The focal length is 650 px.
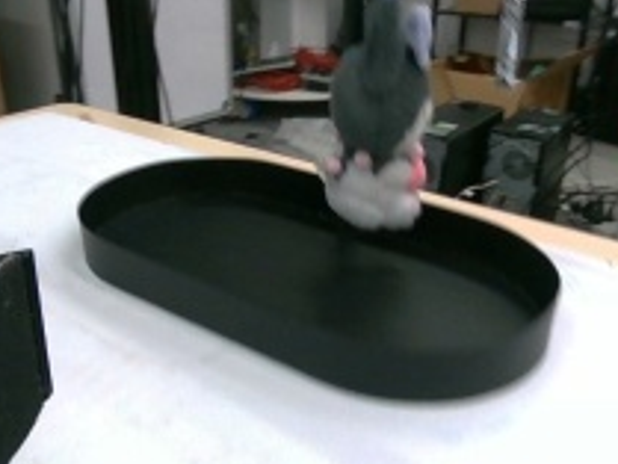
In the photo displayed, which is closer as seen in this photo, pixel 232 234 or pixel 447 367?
pixel 447 367

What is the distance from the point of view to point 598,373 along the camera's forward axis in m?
0.31

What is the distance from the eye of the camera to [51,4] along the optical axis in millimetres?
1710

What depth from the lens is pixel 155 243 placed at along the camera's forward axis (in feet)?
1.36

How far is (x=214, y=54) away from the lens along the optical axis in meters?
2.93

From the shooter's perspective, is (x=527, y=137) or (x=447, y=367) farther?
(x=527, y=137)

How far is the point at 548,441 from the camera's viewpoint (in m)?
0.26

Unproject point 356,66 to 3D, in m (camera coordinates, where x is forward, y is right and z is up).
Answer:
(0.331, 0.024, 0.084)

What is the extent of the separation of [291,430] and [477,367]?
0.08m

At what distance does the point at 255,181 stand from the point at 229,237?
0.07m

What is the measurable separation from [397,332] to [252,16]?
333.5cm

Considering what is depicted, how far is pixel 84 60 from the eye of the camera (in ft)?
6.04

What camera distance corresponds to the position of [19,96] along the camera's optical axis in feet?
8.04

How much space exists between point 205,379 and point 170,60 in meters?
2.62

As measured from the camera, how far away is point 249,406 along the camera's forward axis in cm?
27.9

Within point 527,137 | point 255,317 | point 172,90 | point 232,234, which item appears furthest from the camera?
point 172,90

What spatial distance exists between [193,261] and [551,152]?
164.8cm

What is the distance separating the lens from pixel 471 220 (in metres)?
0.39

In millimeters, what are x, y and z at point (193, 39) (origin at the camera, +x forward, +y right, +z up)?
(2804, -507, 837)

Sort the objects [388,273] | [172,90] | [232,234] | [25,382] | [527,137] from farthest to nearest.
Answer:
1. [172,90]
2. [527,137]
3. [232,234]
4. [388,273]
5. [25,382]

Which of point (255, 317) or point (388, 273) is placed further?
point (388, 273)

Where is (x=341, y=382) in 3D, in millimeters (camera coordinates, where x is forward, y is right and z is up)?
(288, 14, -68)

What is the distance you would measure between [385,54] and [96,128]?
16.73 inches
